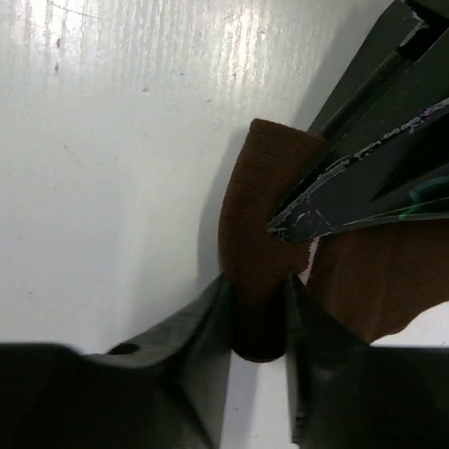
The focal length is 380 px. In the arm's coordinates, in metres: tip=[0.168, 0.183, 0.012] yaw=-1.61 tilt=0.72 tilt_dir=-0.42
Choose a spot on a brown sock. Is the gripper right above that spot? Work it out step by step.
Brown sock: at (376, 277)
Where the gripper would land: (259, 279)
Error right in the picture ≈ 0.053 m
Error up in the picture ≈ -0.005 m
Picture right, in the arm's axes = (cos(yaw), sin(yaw)) = (cos(-1.61), sin(-1.61)) = (-0.039, -0.999)
Picture up, in the arm's axes = (-sin(yaw), cos(yaw)) = (0.999, -0.039)
Move = error right × picture right + error up × picture up = 0.053 × (-0.039, -0.999) + (-0.005) × (0.999, -0.039) = (-0.007, -0.053) m
Goal = tip + move = (0.168, 0.183) + (-0.007, -0.053) = (0.161, 0.130) m
Length of the move = √((-0.007)² + (-0.053)²) = 0.053 m
Lined up (within 0.02 m)? 0.053 ≥ 0.02, so no
